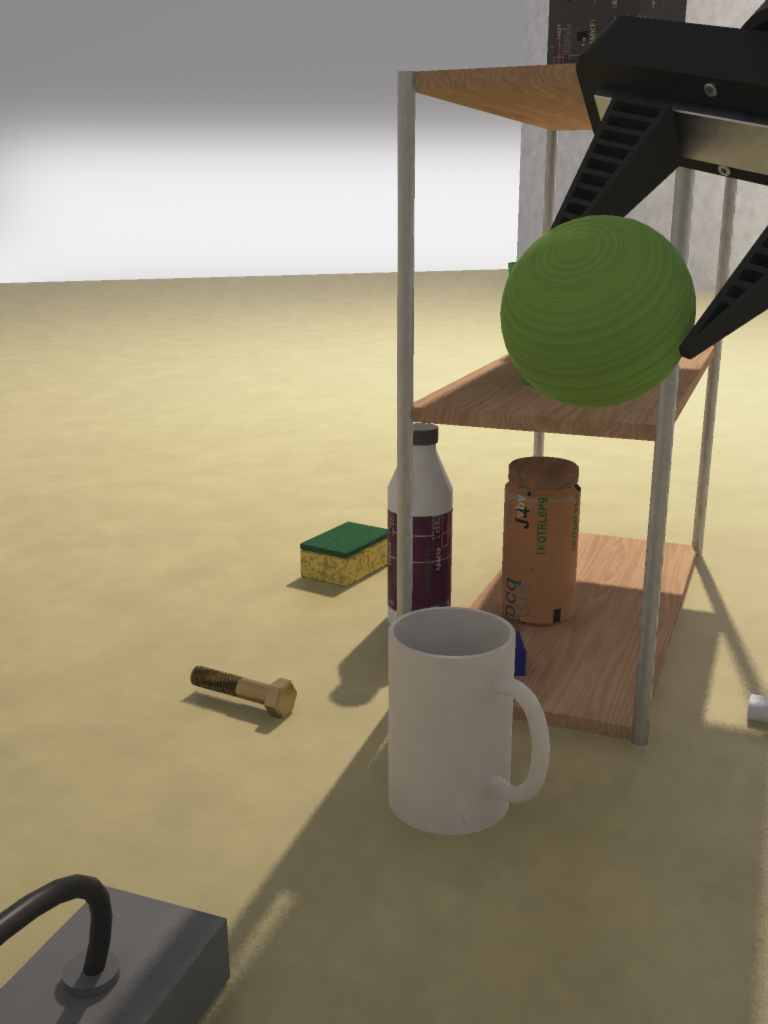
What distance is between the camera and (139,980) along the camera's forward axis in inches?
17.14

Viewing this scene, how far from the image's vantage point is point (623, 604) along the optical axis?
912 millimetres

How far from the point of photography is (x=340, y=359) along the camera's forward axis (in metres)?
2.41

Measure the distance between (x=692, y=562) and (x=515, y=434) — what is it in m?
0.64

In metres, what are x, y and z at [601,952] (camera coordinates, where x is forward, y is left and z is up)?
(0.504, -0.109, -0.220)

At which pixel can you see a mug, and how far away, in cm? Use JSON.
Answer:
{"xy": [457, 721], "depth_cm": 57.5}

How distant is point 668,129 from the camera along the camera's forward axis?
356mm

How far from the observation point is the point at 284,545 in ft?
3.62

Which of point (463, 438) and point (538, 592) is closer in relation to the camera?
point (538, 592)

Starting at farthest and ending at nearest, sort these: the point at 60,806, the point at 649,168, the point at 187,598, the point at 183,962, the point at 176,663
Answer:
the point at 187,598 → the point at 176,663 → the point at 60,806 → the point at 183,962 → the point at 649,168

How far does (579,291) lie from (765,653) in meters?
0.63

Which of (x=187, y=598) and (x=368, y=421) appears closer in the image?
(x=187, y=598)

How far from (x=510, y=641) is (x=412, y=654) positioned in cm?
5.9

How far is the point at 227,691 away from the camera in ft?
2.46

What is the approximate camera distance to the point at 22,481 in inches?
53.51

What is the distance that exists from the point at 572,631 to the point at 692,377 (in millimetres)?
231

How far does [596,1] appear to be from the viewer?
0.69 metres

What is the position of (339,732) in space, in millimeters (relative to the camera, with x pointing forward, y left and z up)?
(713, 31, -156)

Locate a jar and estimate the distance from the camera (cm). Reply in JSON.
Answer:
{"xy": [540, 541], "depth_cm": 83.5}
